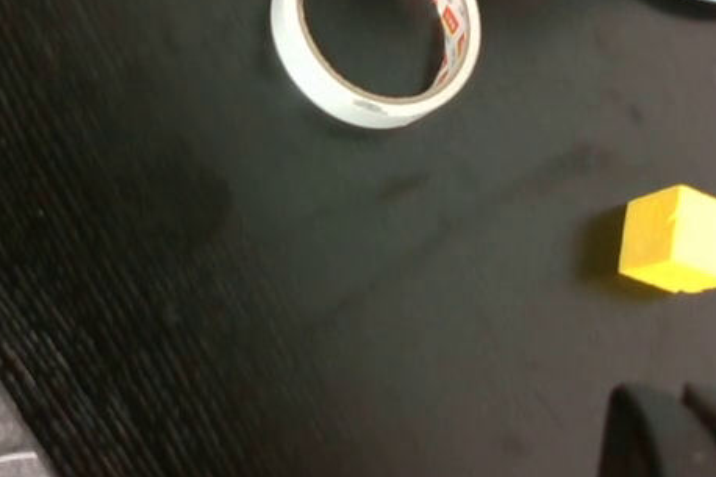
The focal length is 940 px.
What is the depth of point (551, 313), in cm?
42.2
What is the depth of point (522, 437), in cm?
40.4
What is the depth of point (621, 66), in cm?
46.7
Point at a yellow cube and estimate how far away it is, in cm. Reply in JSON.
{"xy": [680, 238], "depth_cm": 41.4}
